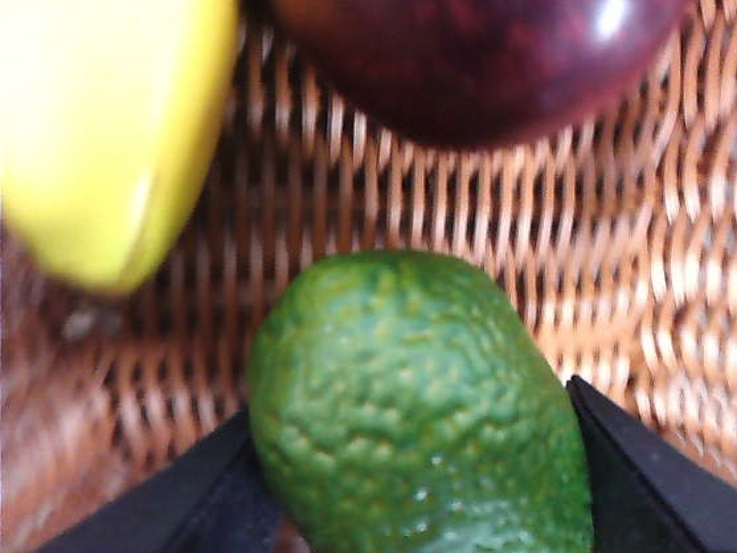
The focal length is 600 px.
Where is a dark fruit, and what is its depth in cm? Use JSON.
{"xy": [483, 25], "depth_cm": 7.5}
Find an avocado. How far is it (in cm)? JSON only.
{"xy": [417, 416], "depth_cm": 7.6}
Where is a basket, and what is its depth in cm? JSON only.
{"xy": [688, 263], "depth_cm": 14.7}
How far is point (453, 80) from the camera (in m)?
0.080
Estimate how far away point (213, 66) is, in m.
0.099
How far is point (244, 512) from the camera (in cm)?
9.1
